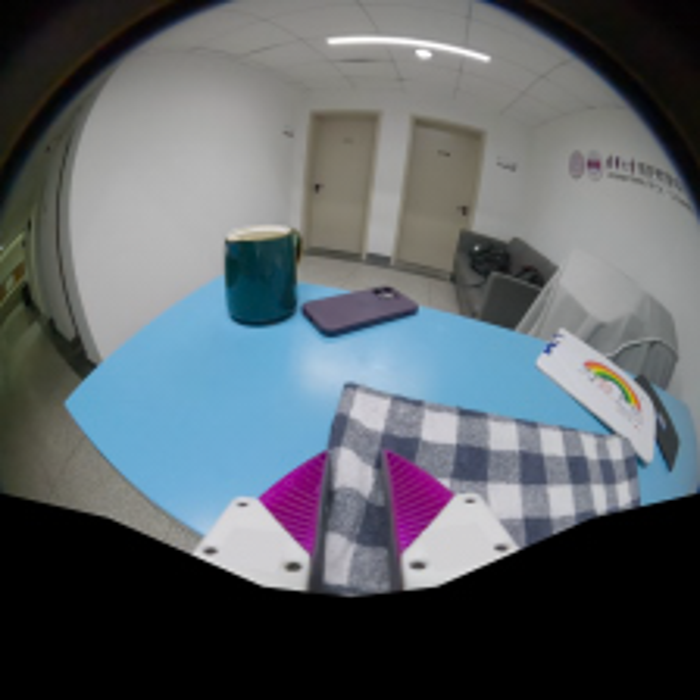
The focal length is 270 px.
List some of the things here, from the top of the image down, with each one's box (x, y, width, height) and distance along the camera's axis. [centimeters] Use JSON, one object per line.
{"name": "beige door", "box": [306, 116, 72, 137], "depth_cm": 285.2}
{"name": "beige door", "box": [397, 122, 84, 150], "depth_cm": 266.6}
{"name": "dark green mug", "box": [225, 225, 78, 100], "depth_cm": 29.4}
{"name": "gray sofa", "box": [453, 231, 103, 97], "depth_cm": 149.1}
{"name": "black bag", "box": [469, 244, 40, 34], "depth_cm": 228.8}
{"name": "black bag", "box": [512, 266, 32, 22], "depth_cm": 180.7}
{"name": "gray fabric cover", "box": [478, 272, 63, 56], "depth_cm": 147.5}
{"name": "purple smartphone", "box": [303, 288, 116, 46], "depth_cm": 36.2}

